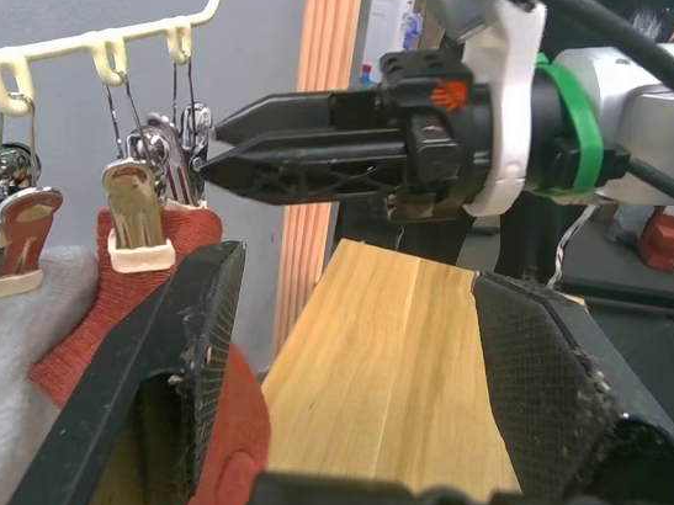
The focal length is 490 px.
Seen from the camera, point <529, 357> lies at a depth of 8.0 cm.
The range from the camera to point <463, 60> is 16.2 cm.
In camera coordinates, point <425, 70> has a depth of 15.9 cm.
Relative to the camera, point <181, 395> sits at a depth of 6.3 cm.
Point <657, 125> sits 16.2 cm from the camera.
